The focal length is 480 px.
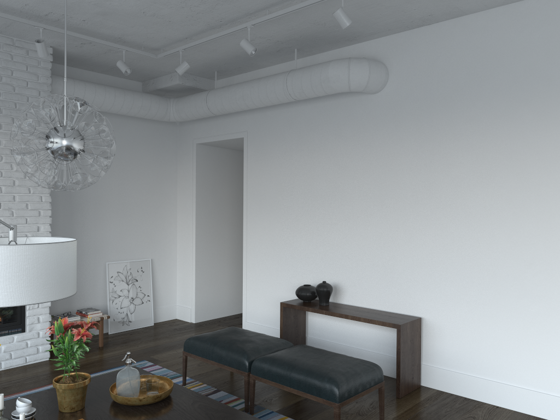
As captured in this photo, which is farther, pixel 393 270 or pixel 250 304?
pixel 250 304

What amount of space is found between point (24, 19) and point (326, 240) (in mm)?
3432

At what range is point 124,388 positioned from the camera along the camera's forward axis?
292cm

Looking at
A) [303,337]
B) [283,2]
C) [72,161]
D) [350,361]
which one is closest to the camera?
[72,161]

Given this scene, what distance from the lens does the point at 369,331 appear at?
473cm

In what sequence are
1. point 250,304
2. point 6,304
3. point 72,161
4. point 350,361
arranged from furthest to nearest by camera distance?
point 250,304 > point 350,361 > point 72,161 > point 6,304

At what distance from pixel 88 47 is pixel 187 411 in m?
3.88

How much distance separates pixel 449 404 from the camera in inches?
155

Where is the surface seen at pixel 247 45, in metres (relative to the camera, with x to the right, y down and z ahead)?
(-0.28, -1.41, 4.14)

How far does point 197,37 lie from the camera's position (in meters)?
4.68

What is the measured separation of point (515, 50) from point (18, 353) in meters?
5.26

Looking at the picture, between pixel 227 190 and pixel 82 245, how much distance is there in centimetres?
212

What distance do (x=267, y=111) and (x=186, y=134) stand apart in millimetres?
1562

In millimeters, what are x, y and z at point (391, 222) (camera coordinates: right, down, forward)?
(1050, 121, 4575)

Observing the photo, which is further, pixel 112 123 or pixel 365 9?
pixel 112 123

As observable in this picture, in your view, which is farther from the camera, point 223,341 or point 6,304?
point 223,341

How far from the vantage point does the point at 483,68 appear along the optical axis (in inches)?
157

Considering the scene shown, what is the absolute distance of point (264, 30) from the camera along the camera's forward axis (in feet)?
14.7

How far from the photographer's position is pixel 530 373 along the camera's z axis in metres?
3.76

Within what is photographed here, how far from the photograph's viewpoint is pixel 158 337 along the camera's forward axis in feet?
19.3

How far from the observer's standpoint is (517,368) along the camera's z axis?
12.5 feet

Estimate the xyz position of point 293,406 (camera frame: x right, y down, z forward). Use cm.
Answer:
(11, 157, 387)

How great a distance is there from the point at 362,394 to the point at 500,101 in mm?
2522
